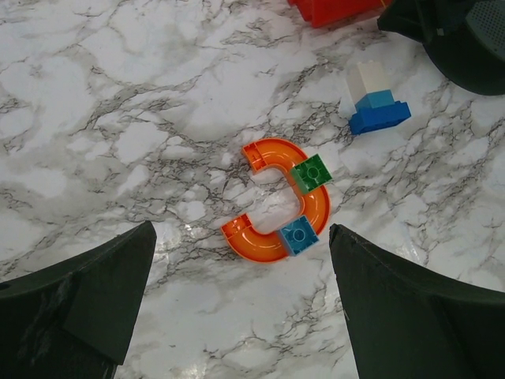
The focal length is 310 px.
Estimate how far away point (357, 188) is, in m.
0.375
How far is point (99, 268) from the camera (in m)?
0.098
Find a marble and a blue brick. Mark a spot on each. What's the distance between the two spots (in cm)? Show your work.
Marble: pixel (134, 100), depth ≈ 34.7 cm
Blue brick: pixel (297, 236), depth ≈ 32.5 cm
Offset across the image ≈ 23.4 cm
Depth offset = 34.7 - 32.5 = 2.2 cm
Straight-line distance = √(offset across the image² + depth offset²) = √(23.4² + 2.2²) = 23.5 cm
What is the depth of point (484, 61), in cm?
37.9
